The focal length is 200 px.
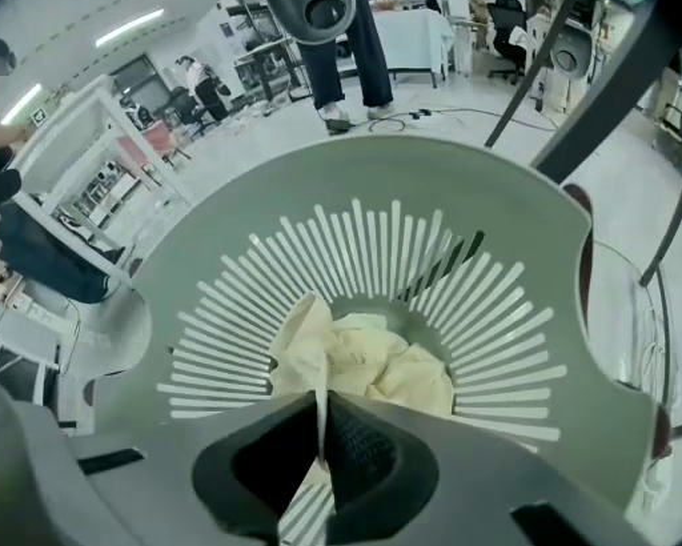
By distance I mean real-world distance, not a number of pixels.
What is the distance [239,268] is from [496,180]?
0.869 ft

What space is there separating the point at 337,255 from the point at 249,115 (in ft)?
10.848

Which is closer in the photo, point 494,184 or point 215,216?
point 494,184

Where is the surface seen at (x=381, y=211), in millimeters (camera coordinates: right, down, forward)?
(42, -64, 205)

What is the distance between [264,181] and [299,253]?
0.352ft

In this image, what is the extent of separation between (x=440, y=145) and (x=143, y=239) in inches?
63.21

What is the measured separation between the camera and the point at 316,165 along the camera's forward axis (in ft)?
0.574

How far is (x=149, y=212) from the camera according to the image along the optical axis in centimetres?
124.6

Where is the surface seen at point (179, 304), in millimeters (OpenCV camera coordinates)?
(-177, 31, 180)

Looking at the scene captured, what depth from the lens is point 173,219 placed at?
0.940 m

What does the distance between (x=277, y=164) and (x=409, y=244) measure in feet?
0.539

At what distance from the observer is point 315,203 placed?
8.24 inches

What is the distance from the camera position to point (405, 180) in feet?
0.561

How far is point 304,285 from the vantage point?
0.998 ft

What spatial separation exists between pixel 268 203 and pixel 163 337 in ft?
0.613

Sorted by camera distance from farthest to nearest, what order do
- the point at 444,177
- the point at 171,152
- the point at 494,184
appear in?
the point at 171,152, the point at 444,177, the point at 494,184

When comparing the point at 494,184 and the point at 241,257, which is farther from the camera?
the point at 241,257

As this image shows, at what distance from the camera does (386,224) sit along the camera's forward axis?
0.721 feet

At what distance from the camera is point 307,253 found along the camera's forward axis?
26.8 cm

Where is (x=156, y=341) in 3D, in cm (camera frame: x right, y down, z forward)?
(-19.5, 6.9, 15.6)

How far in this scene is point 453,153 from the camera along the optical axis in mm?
129

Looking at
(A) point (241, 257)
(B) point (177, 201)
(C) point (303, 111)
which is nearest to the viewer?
(A) point (241, 257)
